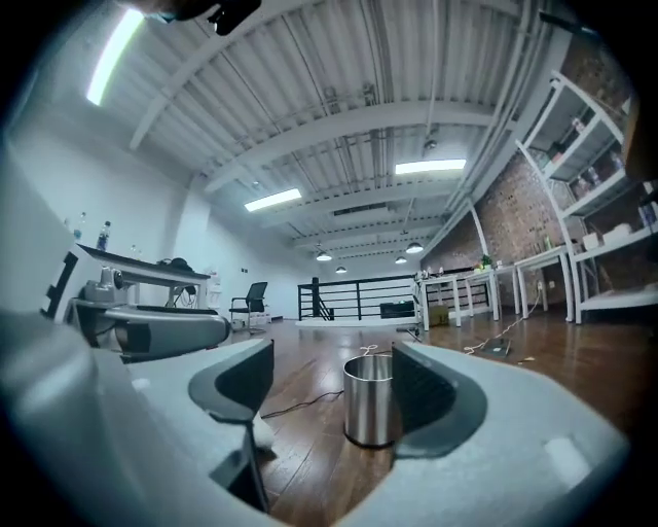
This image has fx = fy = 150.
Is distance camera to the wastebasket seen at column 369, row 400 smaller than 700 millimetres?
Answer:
yes
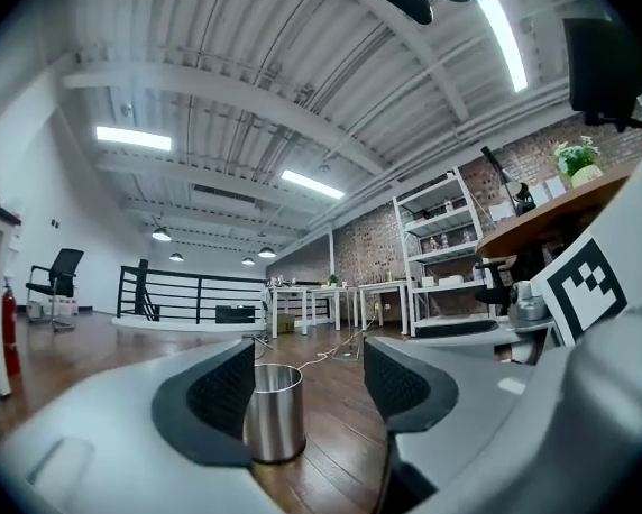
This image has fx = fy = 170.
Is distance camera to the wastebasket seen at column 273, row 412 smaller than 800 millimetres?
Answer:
yes
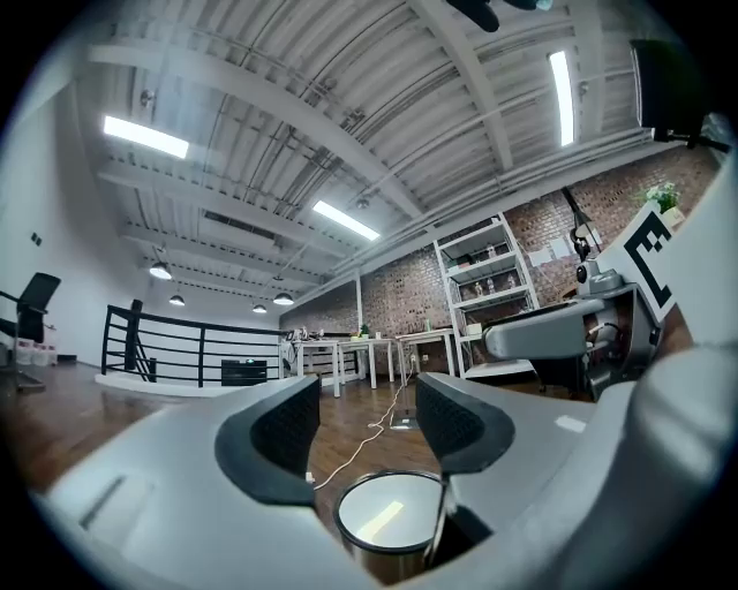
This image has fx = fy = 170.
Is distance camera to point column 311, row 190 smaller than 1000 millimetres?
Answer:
no
